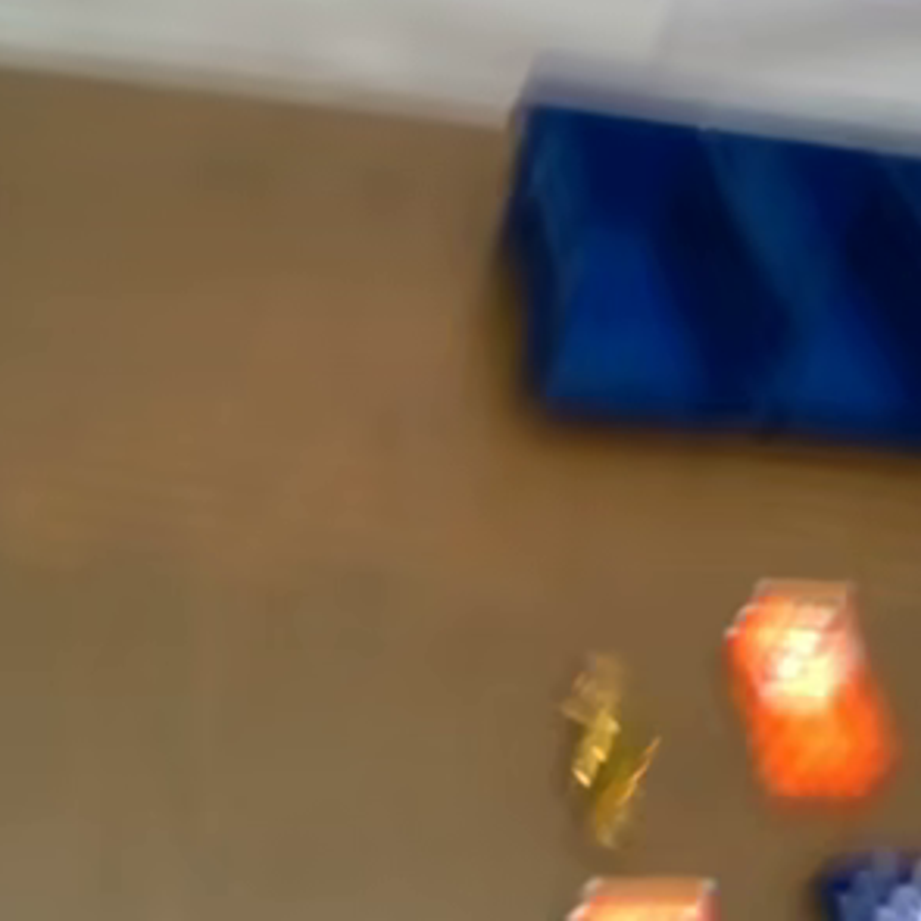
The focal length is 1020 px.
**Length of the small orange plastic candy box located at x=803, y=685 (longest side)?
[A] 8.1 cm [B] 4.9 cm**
A

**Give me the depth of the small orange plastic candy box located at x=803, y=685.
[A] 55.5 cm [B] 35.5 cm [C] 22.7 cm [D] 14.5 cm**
B

